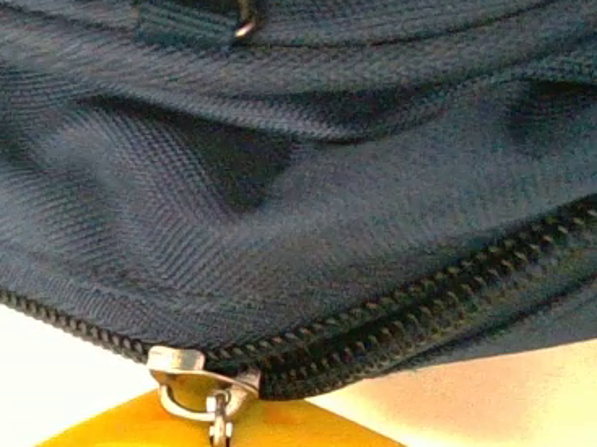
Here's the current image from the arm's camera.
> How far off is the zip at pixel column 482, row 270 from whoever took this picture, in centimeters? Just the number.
8.2
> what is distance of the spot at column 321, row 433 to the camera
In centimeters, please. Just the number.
7.7
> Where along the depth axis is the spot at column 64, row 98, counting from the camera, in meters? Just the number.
0.075
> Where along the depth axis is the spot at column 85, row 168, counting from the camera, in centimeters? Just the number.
7.6
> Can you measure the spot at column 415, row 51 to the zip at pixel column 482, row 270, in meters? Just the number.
0.029
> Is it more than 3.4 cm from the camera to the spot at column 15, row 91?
Yep
